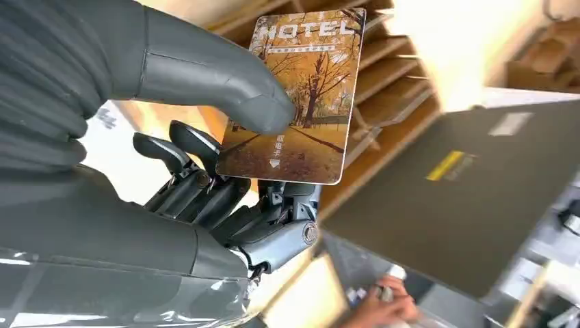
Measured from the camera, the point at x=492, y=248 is 27.0cm away.
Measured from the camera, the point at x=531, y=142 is 36.8cm away.
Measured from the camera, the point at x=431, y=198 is 37.0cm away.
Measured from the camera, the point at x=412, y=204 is 37.8cm away.
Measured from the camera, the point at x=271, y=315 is 46.6cm away.
